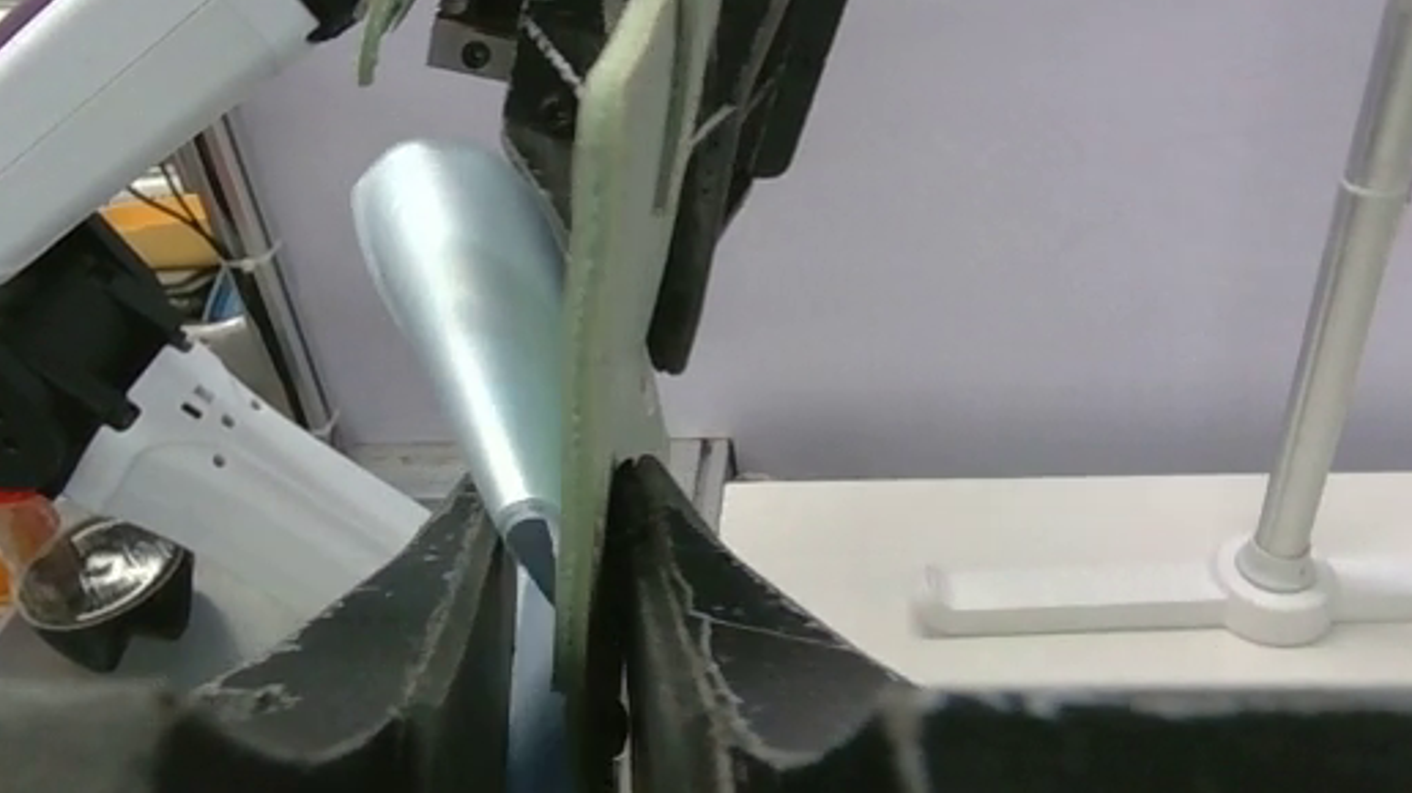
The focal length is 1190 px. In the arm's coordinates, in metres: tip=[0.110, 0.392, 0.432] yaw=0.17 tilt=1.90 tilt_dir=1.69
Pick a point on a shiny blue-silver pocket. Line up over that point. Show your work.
Shiny blue-silver pocket: at (477, 313)
Spot straight below the gripper: (564, 475)
Offset right in the image ≈ -0.008 m
Offset up in the image ≈ 0.008 m
Image right, in the arm's axes = (cos(yaw), sin(yaw)) = (cos(0.17), sin(0.17)) = (0.986, 0.169)
Image up, in the arm's axes = (-sin(yaw), cos(yaw)) = (-0.169, 0.986)
Move = offset right · image right + offset up · image up = -0.008 · (0.986, 0.169) + 0.008 · (-0.169, 0.986) = (-0.009, 0.007) m
New position = tip + move = (0.110, 0.392) + (-0.009, 0.007) = (0.101, 0.399) m
Distance to move = √((-0.009)² + 0.007²) = 0.011 m
Lined up before the move (within 0.02 m)? 0.011 < 0.02, so yes
